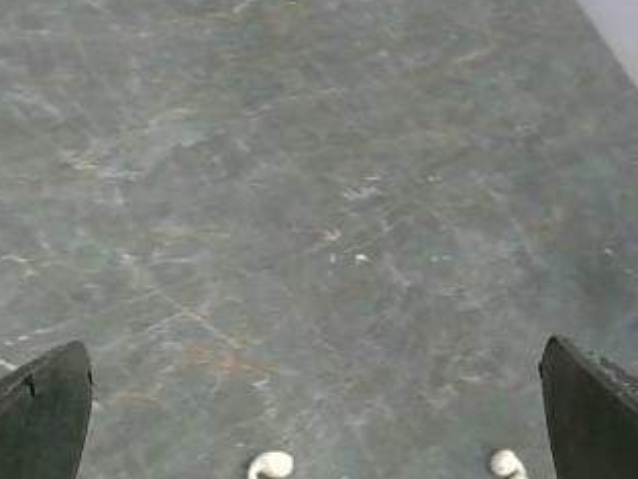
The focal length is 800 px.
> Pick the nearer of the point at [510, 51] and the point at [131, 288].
The point at [131, 288].
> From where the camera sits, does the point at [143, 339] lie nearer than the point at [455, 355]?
Yes.
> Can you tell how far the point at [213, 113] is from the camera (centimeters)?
54.0 cm.
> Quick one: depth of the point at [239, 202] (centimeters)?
50.7 cm.
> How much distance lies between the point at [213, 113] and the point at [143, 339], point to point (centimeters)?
18.3 cm.
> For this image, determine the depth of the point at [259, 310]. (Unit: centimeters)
46.9 cm.
